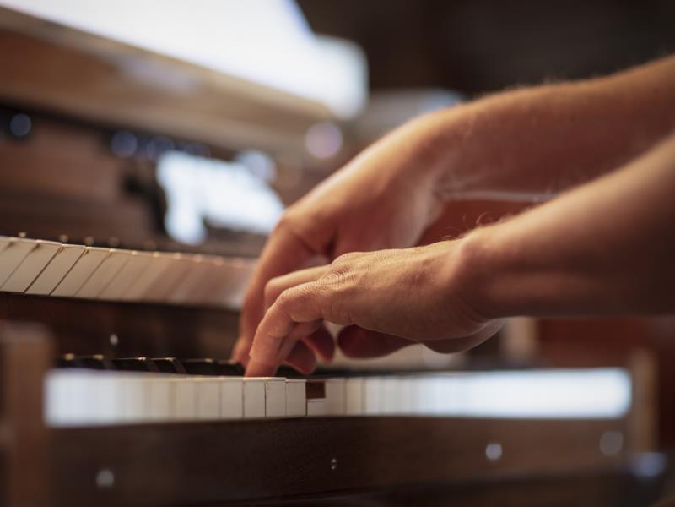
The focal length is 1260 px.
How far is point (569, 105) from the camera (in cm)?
108.6
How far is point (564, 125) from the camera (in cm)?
108.4
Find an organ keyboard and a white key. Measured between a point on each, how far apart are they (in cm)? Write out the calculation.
Organ keyboard: at (332, 395), depth ~ 87.2 cm
White key: at (56, 269), depth ~ 88.9 cm
Difference across the image ~ 21.3 cm
Depth difference = 88.9 - 87.2 = 1.7 cm
Total distance = sqrt(difference across the image**2 + depth difference**2) = sqrt(21.3**2 + 1.7**2) = 21.4 cm
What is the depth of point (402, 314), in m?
0.813
